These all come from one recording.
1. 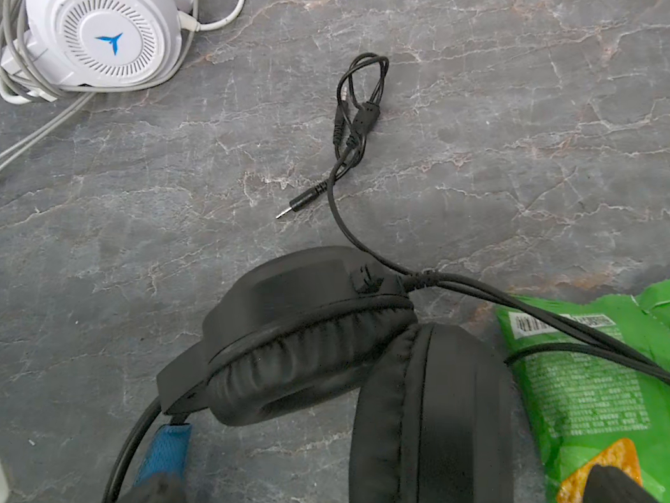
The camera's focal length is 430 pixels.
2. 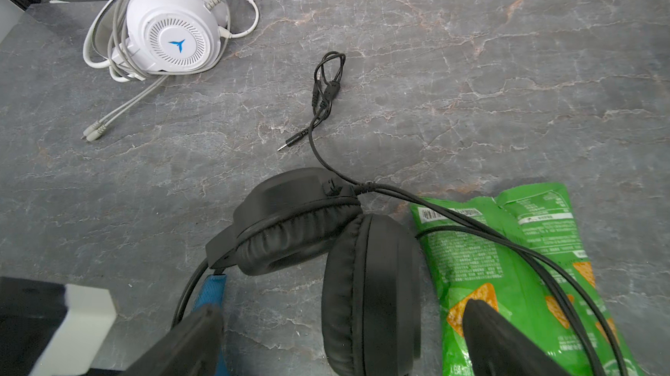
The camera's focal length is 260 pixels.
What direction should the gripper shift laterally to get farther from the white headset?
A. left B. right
B
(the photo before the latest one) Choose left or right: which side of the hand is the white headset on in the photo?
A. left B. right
A
